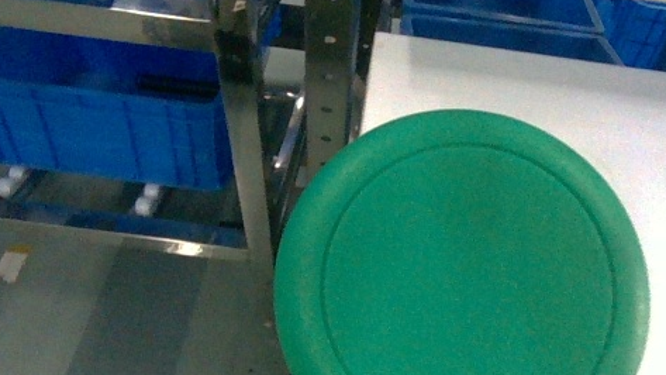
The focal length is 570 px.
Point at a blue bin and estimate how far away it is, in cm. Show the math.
Location: (580, 44)
Endpoints: (401, 20), (612, 50)
Apparent span = √((612 - 401)² + (50 - 20)²) = 213 px
True span ≈ 35.3 cm
Depth = focal length · true span / apparent span = 570 · 35.3 / 213 = 94.5 cm
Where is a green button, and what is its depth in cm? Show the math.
Location: (462, 282)
Endpoints: (276, 298), (646, 298)
Apparent span = 646 - 276 = 370 px
True span ≈ 4.1 cm
Depth = focal length · true span / apparent span = 570 · 4.1 / 370 = 6.3 cm
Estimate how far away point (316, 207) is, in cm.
6.2
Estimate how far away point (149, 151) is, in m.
0.878
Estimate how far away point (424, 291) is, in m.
0.064
